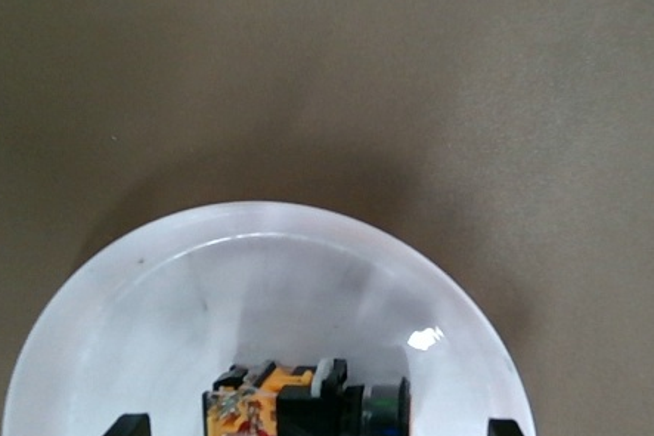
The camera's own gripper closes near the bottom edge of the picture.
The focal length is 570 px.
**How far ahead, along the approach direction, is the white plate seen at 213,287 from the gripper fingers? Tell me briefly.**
Looks like 43 millimeters.

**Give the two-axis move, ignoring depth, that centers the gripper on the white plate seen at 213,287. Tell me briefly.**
About 41 millimeters left and 33 millimeters up.

